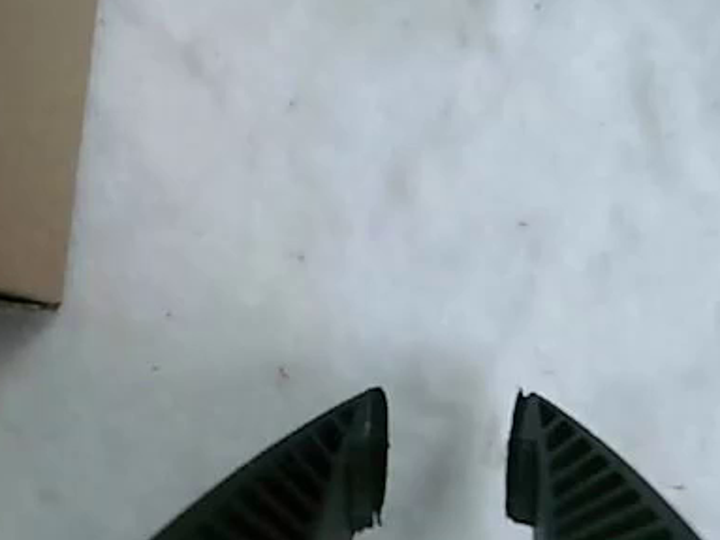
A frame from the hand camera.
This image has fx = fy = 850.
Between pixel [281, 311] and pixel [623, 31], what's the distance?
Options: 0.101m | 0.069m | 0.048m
0.101m
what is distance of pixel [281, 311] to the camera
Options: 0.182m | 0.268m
0.182m
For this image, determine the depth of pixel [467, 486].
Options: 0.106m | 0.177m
0.177m
